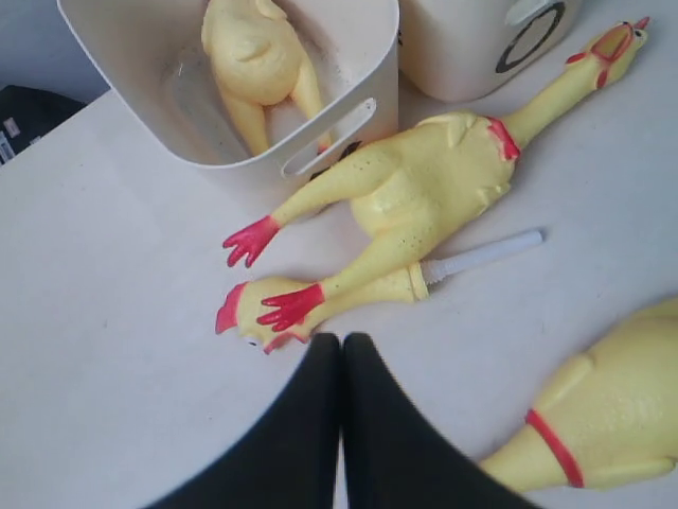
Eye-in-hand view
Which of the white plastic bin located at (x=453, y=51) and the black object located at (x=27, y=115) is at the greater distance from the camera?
The black object sits farther back.
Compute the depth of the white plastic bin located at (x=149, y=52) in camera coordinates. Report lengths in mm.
I'd estimate 485 millimetres.
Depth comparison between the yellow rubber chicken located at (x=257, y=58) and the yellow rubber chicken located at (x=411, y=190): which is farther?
The more distant is the yellow rubber chicken located at (x=257, y=58).
